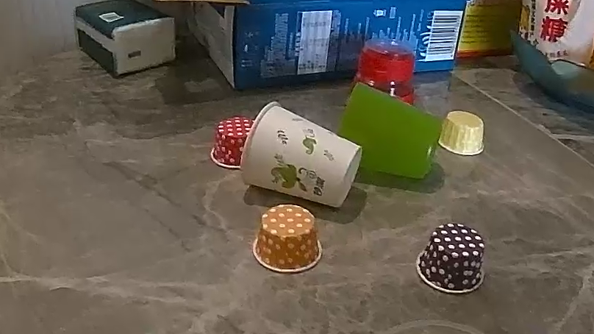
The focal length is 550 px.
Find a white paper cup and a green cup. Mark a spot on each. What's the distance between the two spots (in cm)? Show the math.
White paper cup: pixel (290, 154), depth ≈ 41.4 cm
Green cup: pixel (395, 137), depth ≈ 45.9 cm
Offset in the image plane ≈ 8.7 cm
Depth offset = 45.9 − 41.4 = 4.5 cm
Total distance = √(offset in the image plane² + depth offset²) = √(8.7² + 4.5²) = 9.8 cm
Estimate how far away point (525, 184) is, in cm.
50.9
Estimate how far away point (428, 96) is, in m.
0.647
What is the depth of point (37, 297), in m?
0.331
